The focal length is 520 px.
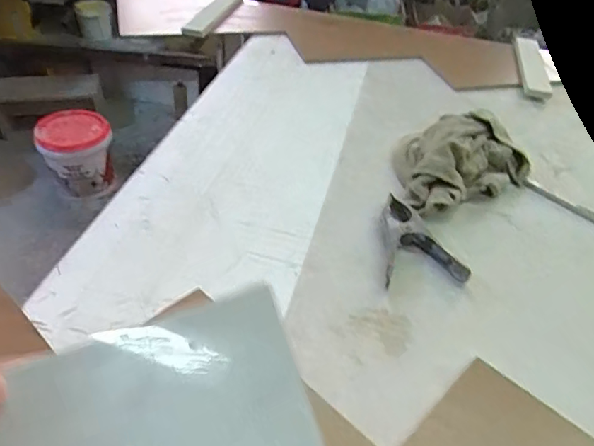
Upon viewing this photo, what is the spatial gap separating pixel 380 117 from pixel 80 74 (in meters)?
1.979

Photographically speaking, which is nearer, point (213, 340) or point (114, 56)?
point (213, 340)

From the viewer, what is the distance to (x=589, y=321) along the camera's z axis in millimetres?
626

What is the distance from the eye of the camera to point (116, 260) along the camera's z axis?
0.652 metres

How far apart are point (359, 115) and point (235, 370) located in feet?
2.479

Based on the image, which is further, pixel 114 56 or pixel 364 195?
pixel 114 56

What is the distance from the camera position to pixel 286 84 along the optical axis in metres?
1.047

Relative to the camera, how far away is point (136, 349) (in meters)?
0.276

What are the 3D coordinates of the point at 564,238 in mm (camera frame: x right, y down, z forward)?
(389, 23, 748)

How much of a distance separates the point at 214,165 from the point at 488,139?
0.442 metres

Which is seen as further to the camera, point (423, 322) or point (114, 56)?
point (114, 56)

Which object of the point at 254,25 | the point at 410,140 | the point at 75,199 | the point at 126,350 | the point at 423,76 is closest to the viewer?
the point at 126,350

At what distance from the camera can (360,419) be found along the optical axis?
0.517 meters

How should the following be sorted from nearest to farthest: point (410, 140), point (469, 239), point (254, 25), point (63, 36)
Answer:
1. point (469, 239)
2. point (410, 140)
3. point (254, 25)
4. point (63, 36)

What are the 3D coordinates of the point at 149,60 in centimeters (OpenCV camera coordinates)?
(-70.6, -77.8, 246.7)

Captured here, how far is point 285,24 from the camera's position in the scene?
126.4 cm

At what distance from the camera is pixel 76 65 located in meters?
2.468

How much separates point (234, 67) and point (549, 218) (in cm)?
67.2

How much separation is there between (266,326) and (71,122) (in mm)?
1965

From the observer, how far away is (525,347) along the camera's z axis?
1.940ft

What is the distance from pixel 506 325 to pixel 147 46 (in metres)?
2.204

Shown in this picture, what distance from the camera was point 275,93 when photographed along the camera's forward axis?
3.309 feet

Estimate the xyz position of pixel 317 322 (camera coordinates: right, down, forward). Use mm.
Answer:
(24, 116, 600)
